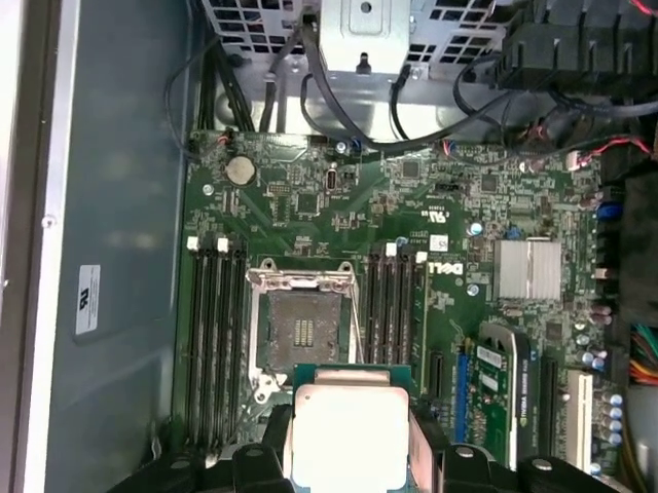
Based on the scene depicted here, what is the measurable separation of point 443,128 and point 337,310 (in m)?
0.15

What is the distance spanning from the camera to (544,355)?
0.972 ft

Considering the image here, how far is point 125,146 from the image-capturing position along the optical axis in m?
0.21

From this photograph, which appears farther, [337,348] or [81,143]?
[337,348]

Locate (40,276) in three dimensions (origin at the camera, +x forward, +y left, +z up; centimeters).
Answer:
(14.2, 10.1, -0.9)

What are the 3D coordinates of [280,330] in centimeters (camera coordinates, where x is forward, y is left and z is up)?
(29.0, 3.4, -5.6)

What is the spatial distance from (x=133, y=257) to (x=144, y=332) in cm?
4.9

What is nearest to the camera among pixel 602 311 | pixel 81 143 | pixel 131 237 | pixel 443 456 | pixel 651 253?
pixel 443 456

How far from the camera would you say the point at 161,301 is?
269mm

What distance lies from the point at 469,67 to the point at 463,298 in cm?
16.9

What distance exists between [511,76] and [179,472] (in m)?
0.26

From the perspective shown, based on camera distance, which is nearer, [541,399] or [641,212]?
[641,212]

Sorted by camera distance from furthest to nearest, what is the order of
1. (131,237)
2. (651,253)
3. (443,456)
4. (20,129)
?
(651,253) > (131,237) > (20,129) > (443,456)

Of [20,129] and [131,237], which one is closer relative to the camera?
[20,129]

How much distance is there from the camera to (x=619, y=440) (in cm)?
28.9

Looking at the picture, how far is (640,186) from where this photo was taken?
26.2 centimetres

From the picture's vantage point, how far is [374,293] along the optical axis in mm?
292

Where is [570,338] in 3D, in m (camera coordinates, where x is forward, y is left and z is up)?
(0.297, -0.178, -0.064)

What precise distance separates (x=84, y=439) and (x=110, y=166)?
5.06 inches

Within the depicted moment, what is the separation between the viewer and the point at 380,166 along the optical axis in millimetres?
300

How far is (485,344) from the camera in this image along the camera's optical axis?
0.863 ft

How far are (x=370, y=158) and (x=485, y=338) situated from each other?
0.15 meters

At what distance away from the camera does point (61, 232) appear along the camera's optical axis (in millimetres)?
144
